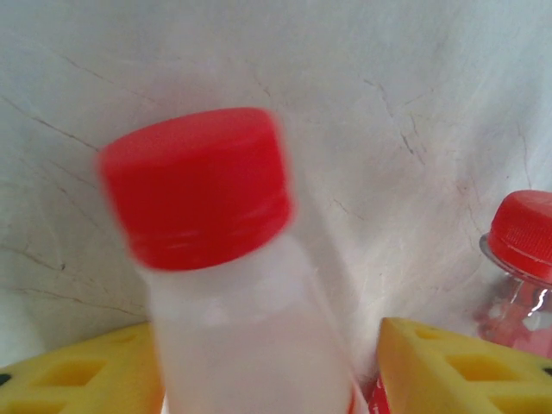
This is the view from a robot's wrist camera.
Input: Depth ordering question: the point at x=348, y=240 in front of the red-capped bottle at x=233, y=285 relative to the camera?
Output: No
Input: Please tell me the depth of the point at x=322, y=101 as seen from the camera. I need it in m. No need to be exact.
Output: ~0.08 m
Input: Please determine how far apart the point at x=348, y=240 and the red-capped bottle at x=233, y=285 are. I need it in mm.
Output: ~41 mm
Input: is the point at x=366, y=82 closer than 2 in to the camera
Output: No
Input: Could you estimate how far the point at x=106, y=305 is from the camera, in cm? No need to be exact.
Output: ~8 cm
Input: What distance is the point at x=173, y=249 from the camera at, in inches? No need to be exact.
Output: ~3 in
